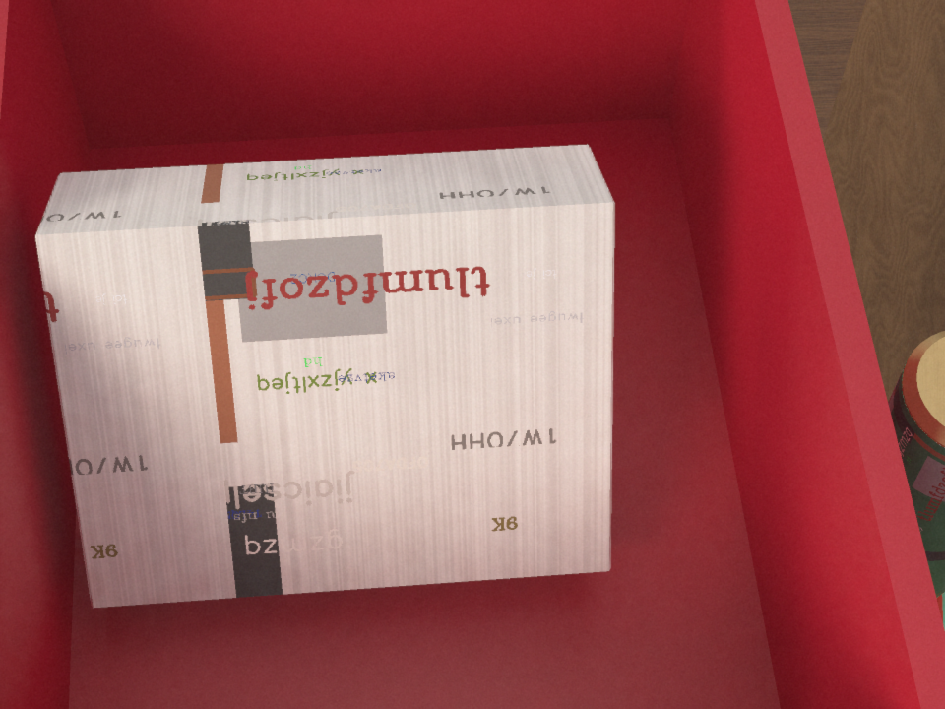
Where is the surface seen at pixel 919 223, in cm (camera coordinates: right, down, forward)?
(35.4, -10.4, 135.3)

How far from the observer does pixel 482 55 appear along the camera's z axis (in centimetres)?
77.3

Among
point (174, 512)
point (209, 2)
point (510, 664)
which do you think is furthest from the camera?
point (209, 2)

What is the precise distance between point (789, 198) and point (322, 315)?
0.558ft

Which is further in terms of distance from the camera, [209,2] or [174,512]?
[209,2]

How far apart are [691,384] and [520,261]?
0.557 feet

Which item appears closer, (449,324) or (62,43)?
(449,324)

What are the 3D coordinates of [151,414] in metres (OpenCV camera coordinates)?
(-0.115, 0.021, 0.614)

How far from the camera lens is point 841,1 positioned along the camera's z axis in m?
2.081

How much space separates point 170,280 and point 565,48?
0.259 metres

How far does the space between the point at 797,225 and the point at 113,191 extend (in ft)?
0.800

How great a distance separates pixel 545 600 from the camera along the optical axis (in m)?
0.689

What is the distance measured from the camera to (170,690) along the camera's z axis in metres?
0.665

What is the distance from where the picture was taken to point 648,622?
68.5 centimetres

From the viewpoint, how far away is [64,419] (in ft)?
2.010

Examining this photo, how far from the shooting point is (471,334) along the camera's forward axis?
2.006ft

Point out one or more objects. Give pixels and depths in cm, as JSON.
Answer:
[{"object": "box", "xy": [335, 371], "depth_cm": 61.3}]

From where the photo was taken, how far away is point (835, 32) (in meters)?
2.054
